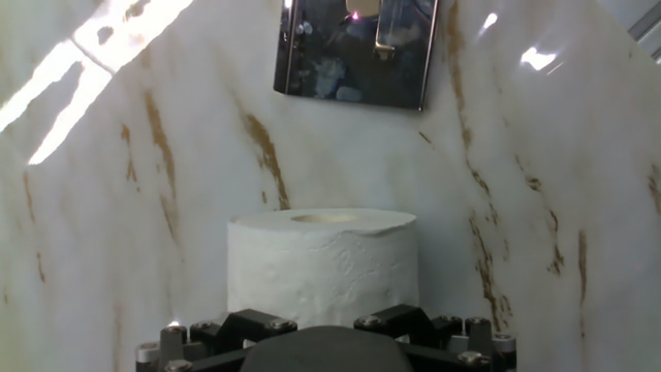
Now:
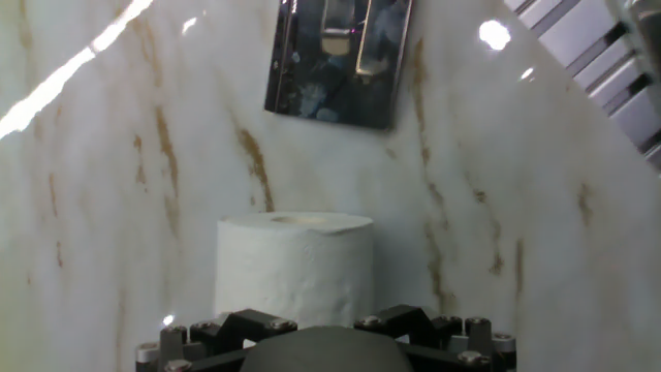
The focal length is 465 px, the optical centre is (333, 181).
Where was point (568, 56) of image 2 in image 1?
[630, 18]
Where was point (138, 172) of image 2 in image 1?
[128, 168]
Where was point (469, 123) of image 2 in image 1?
[517, 97]
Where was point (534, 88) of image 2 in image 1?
[592, 53]
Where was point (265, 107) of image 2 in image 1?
[275, 88]
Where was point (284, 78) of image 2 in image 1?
[295, 52]
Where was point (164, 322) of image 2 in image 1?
hidden
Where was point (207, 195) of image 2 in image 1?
[209, 193]
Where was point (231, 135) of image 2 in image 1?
[236, 122]
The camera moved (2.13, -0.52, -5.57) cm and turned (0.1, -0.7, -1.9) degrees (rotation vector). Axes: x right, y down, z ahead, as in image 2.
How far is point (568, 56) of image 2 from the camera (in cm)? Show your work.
In image 1: (630, 18)
Lens distortion: small
Without the rotation = (630, 18) rotated by (-0.1, 0.7, 1.9) degrees = (643, 28)
Parallax in x = 643 - 568 = 75 px
Pixels from centre = 643 - 333 = 310 px
Depth = (focal length * move right - pixels from centre * move ahead) / parallax = (465 * 2.13 - 310 * (-5.57)) / 75 = (990.45 - (-1726.7)) / 75 = 2717.15 / 75 = 36.2 cm
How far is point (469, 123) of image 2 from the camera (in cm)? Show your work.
In image 1: (517, 97)
Lens distortion: small
Without the rotation = (517, 97) rotated by (-0.1, 0.7, 1.9) degrees = (526, 104)
Parallax in x = 526 - 469 = 57 px
Pixels from centre = 526 - 333 = 193 px
Depth = (focal length * move right - pixels from centre * move ahead) / parallax = (465 * 2.13 - 193 * (-5.57)) / 57 = (990.45 - (-1075.01)) / 57 = 2065.46 / 57 = 36.2 cm
